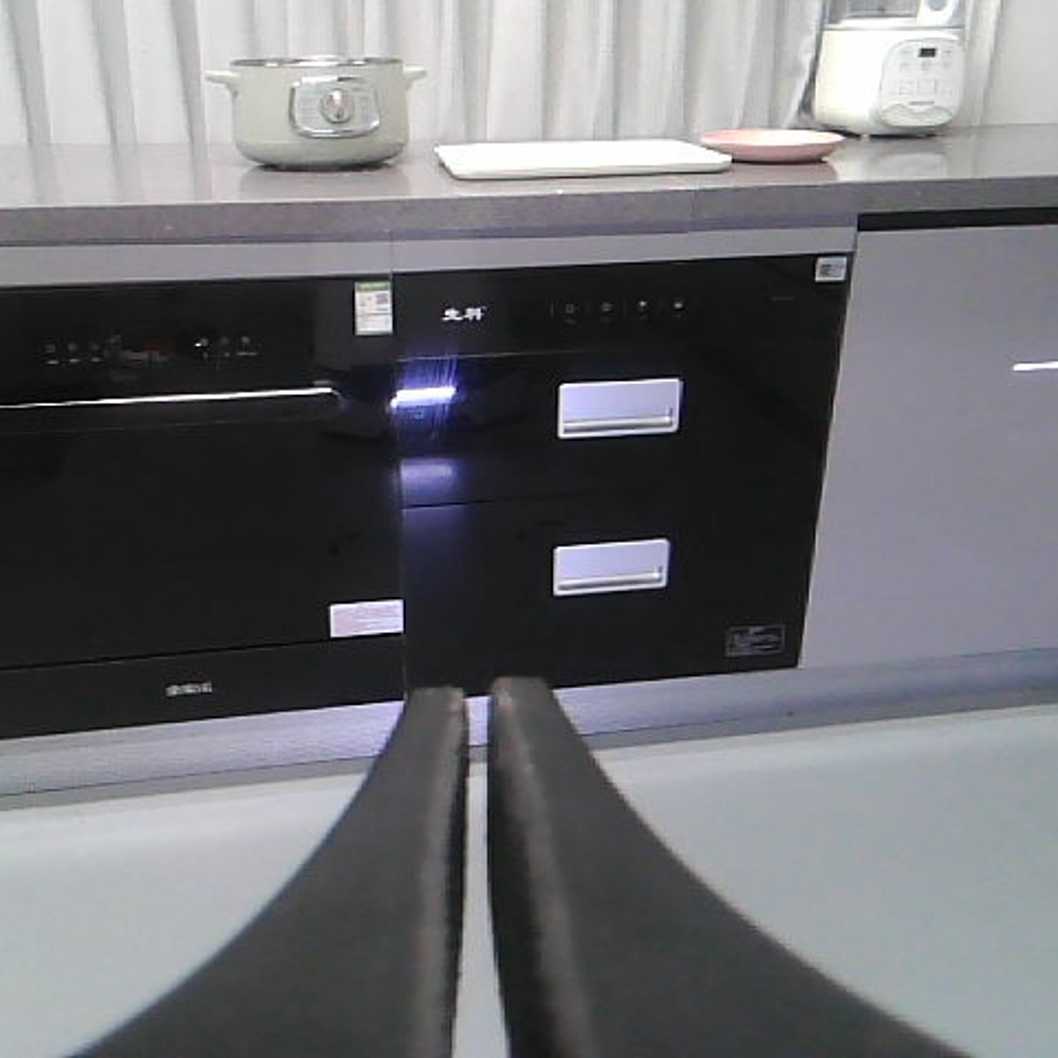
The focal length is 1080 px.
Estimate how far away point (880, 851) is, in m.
1.43
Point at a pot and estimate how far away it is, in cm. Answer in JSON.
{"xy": [325, 111], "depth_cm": 141.6}
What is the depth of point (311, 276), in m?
1.30
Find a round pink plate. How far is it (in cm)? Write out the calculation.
Pixel: (750, 144)
Edge pixels: (706, 145), (834, 145)
Size in pixels = 834 - 706 = 128 px
Physical size ~ 17.2 cm
Distance = focal length * physical size / size in pixels = 1080 * 17.2 / 128 = 145.1 cm
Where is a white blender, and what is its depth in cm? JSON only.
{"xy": [893, 54], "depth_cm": 170.2}
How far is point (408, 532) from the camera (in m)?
1.45
